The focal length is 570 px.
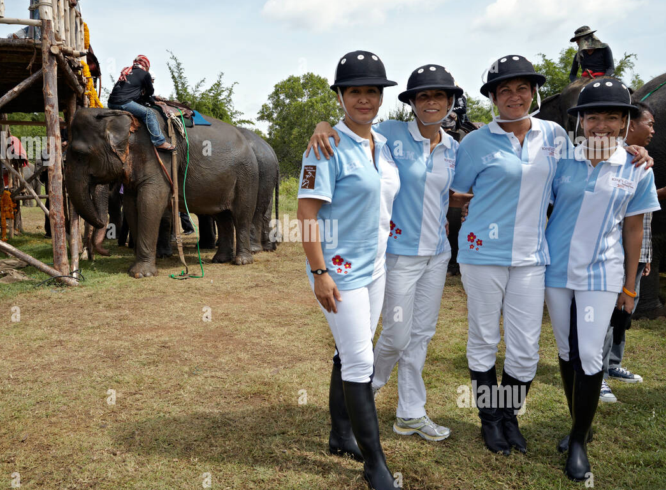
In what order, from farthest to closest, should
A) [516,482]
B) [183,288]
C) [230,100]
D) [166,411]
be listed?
[230,100]
[183,288]
[166,411]
[516,482]

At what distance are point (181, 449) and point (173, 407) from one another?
2.18 feet

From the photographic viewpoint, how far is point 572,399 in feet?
10.7

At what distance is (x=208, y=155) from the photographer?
9832 mm

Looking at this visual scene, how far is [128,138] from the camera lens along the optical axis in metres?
8.68

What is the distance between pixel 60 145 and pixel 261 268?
372cm

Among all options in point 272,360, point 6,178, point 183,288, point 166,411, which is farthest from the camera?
point 6,178

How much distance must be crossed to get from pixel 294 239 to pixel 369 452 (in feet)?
37.8

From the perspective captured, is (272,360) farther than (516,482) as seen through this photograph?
Yes

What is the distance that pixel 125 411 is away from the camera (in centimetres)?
393

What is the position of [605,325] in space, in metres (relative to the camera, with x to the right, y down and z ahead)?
(1.42, 0.42, 3.05)

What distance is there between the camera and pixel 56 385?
4349 millimetres

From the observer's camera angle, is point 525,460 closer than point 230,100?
Yes

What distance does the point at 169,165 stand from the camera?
30.1 ft

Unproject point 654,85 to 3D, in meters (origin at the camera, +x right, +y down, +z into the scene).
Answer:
(3.61, -1.79, 6.68)

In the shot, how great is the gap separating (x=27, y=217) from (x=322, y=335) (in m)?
18.8

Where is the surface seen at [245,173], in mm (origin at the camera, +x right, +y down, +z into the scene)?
(-1605, -1291, 10331)

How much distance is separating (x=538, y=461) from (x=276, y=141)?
131ft

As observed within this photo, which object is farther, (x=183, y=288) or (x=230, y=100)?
(x=230, y=100)

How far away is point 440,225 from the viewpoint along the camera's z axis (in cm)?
327

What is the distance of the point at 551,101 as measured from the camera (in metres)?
8.11

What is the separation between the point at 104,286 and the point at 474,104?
43.1m

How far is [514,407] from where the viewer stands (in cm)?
349
